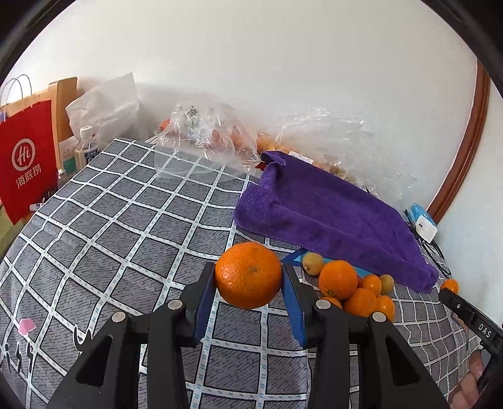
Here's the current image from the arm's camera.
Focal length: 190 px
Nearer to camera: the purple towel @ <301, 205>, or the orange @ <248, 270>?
orange
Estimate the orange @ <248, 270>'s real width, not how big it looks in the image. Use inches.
1.5
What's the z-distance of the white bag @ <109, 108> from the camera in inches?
12.0
